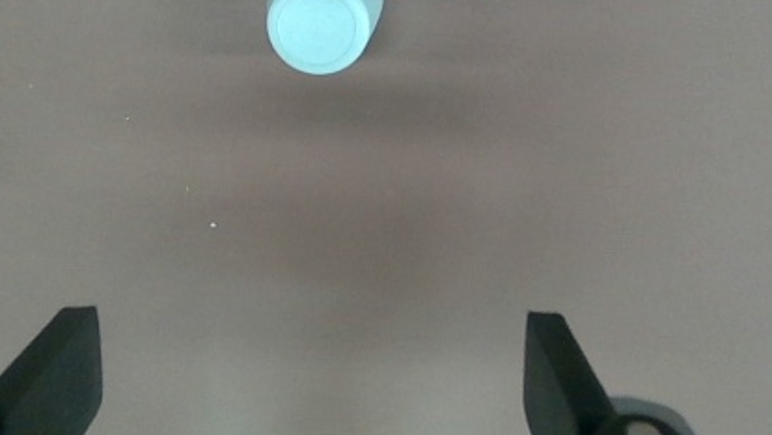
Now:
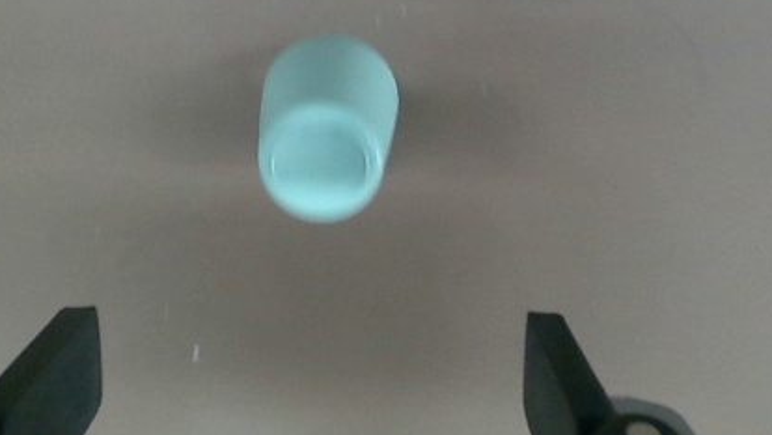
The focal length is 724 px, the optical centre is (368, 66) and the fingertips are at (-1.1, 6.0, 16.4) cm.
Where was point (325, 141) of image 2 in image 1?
[322, 3]
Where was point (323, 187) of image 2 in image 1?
[320, 43]
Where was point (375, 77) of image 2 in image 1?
out of view
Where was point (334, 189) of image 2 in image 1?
[329, 46]
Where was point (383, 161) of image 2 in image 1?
[370, 25]
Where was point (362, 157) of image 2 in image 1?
[353, 19]
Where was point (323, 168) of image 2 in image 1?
[320, 26]
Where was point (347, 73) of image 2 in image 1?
out of view
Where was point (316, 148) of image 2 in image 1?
[315, 8]
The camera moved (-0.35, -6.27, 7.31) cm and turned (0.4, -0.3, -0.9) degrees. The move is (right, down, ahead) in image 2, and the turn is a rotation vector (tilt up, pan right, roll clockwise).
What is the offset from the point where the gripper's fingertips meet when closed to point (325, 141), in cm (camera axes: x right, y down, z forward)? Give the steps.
Same point in image 1: (322, 3)
Lens distortion: small
With the camera's turn undone = (322, 3) rotated by (-0.4, 0.3, 0.9) degrees = (327, 7)
Disparity in y = 7 − 141 = -134 px
Pixels from centre = 7 − 66 = -59 px
Depth = (focal length × move down − pixels from centre × move ahead) / disparity = (724 × (-6.27) − (-59) × 7.31) / (-134) = (-4539.48 − (-431.29)) / (-134) = -4108.19 / (-134) = 30.7 cm
Right of the camera = (x − centre x) × depth / focal length = (325 − 368) × 30.7 / 724 = -1.8 cm
Down from the camera = (y − centre y) × depth / focal length = (141 − 66) × 30.7 / 724 = 3.2 cm
Offset = (right, down, depth) − fingertips = (-1.8, 3.2, 30.7) − (-1.1, 6.0, 16.4) = (-0.7, -2.8, 14.3) cm
If I closed now, would that point be between the fingertips? no
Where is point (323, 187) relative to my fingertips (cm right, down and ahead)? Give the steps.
Same point in image 1: (320, 43)
Lens distortion: small
With the camera's turn undone = (320, 43) rotated by (-0.4, 0.3, 0.9) degrees = (324, 47)
Disparity in y = 47 − 187 = -140 px
Pixels from centre = 47 − 66 = -19 px
Depth = (focal length × move down − pixels from centre × move ahead) / disparity = (724 × (-6.27) − (-19) × 7.31) / (-140) = (-4539.48 − (-138.89)) / (-140) = -4400.59 / (-140) = 31.4 cm
Right of the camera = (x − centre x) × depth / focal length = (323 − 368) × 31.4 / 724 = -2.0 cm
Down from the camera = (y − centre y) × depth / focal length = (187 − 66) × 31.4 / 724 = 5.2 cm
Offset = (right, down, depth) − fingertips = (-2.0, 5.2, 31.4) − (-1.1, 6.0, 16.4) = (-0.9, -0.8, 15.0) cm
If I closed now, would that point be between the fingertips? no
